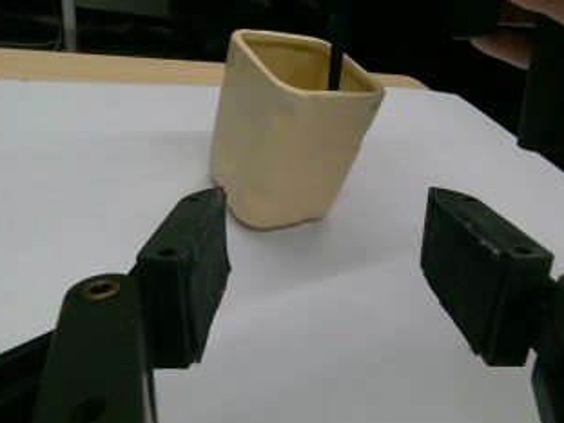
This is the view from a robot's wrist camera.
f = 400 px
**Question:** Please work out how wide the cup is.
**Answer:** approximately 3.9in

